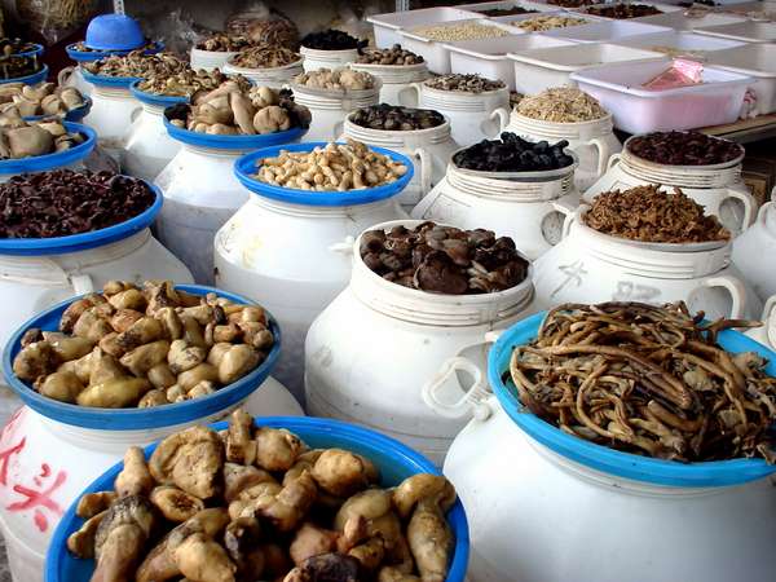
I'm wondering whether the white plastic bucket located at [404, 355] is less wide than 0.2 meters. no
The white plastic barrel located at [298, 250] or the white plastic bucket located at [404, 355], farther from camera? the white plastic barrel
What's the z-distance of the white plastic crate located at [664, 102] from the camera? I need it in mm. 3075 millimeters
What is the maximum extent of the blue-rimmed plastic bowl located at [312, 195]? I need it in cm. 33.4 centimeters
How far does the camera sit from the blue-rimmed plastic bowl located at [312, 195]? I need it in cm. 217.0 centimeters
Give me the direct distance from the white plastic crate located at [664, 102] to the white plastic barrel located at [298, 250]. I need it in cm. 134.2 centimeters
